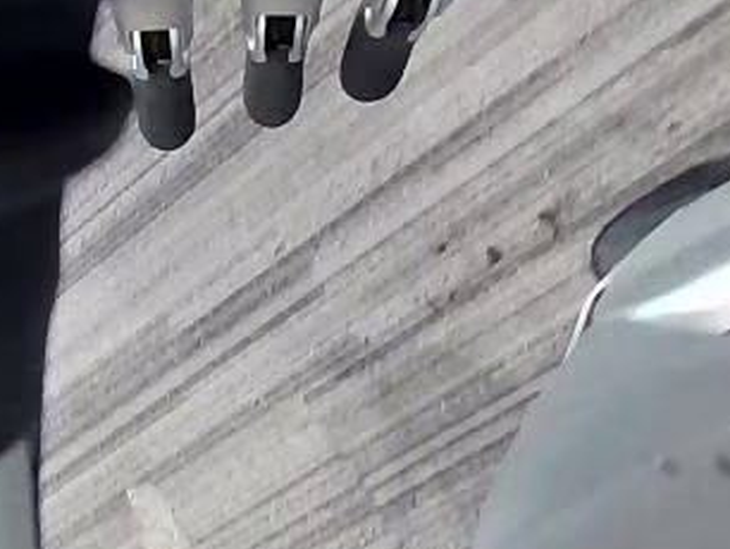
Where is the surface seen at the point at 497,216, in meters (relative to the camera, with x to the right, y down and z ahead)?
(0.101, -0.047, 0.624)

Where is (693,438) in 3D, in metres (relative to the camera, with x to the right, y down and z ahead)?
(0.081, 0.042, 0.211)

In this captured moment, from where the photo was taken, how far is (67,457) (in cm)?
71.3

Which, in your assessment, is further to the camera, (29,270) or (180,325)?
(180,325)

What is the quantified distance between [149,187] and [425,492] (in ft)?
1.22

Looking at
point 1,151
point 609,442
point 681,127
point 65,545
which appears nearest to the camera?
point 1,151

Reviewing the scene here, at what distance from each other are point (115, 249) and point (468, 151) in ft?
1.10

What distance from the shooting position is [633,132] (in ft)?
1.98

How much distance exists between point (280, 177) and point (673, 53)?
1.008 feet

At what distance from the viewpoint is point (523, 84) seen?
24.07 inches

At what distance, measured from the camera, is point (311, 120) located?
0.64m

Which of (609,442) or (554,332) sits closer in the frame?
(609,442)

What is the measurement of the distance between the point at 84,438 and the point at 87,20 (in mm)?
725

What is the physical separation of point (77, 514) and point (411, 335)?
1.308 ft

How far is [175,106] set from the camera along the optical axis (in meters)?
0.18

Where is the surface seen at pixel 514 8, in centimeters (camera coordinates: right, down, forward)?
(11.1, -20.7, 60.6)

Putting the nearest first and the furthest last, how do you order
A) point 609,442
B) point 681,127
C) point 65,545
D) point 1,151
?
point 1,151, point 609,442, point 681,127, point 65,545

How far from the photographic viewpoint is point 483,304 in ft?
2.08

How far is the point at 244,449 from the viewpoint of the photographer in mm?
676

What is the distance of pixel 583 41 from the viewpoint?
1.976 feet

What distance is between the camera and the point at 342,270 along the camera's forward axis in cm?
64.6

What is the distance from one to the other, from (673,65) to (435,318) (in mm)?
254

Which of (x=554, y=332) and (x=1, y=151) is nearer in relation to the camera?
(x=1, y=151)
